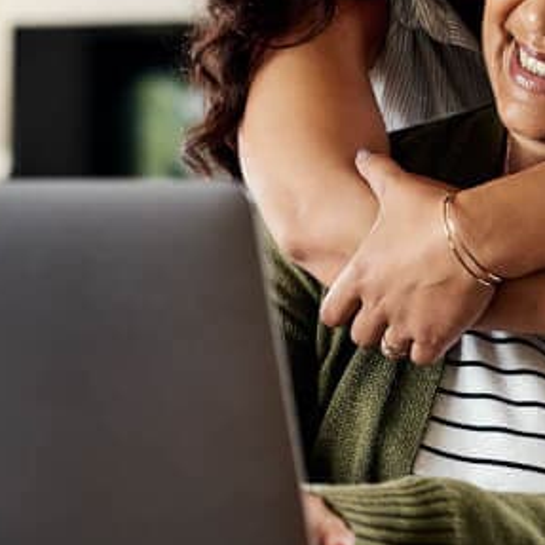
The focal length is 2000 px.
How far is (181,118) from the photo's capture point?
5.86 m

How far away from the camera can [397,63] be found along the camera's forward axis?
2.09 meters

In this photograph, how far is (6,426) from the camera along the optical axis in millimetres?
1091

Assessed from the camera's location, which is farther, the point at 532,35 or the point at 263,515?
the point at 532,35

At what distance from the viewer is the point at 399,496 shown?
4.22ft

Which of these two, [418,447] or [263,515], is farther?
[418,447]

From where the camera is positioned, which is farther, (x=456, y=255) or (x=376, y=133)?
(x=376, y=133)

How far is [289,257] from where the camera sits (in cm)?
185

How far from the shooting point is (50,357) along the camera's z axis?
1063mm

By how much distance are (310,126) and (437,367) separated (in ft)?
1.00

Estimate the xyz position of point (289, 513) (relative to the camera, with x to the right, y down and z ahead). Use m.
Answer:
(0.01, 0.12, 1.04)

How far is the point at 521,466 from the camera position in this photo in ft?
5.38

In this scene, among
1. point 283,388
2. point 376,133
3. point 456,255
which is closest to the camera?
point 283,388

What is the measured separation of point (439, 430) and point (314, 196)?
0.86 feet

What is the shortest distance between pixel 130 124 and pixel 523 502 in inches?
182

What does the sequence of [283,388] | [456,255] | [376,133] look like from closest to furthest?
[283,388] → [456,255] → [376,133]

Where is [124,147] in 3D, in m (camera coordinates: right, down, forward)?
(-0.43, -0.37, 5.86)

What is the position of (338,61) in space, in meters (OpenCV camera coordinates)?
(0.07, -0.21, 1.96)

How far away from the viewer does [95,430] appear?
1066mm

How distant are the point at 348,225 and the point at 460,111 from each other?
14.2 inches

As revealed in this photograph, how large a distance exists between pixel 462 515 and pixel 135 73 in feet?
15.3

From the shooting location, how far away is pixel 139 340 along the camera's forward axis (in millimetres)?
1040

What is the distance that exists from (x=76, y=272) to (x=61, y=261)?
10mm
